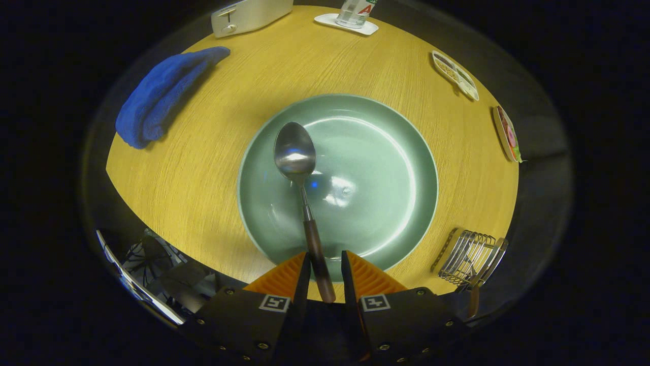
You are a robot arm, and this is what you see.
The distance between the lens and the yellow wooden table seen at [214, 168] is 15 centimeters.
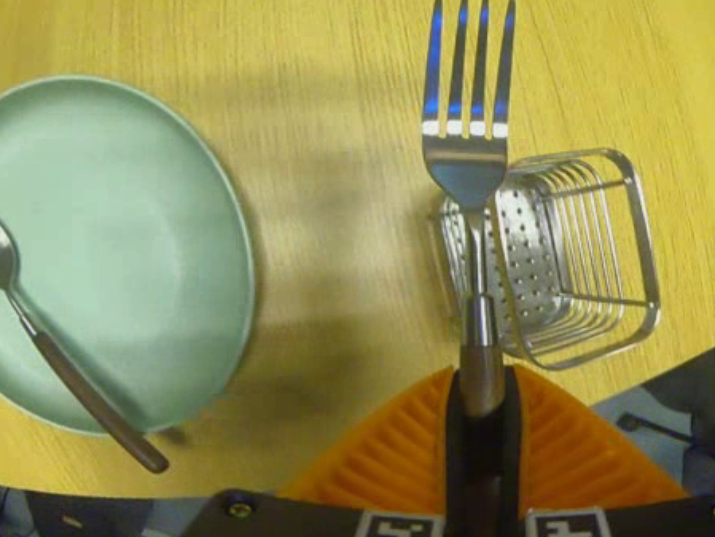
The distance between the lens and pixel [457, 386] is 14 centimeters.
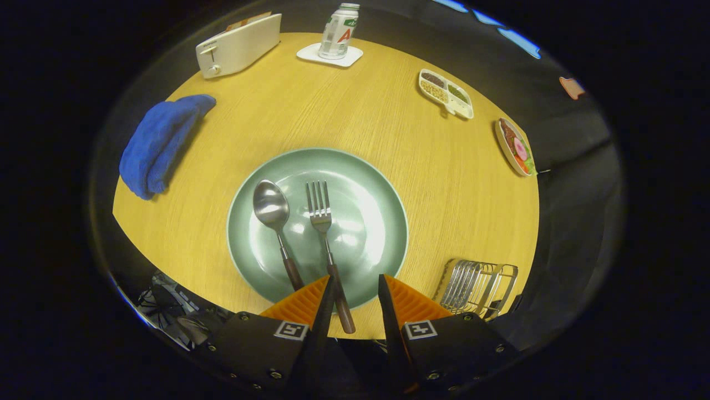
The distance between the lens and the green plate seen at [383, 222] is 22 centimeters.
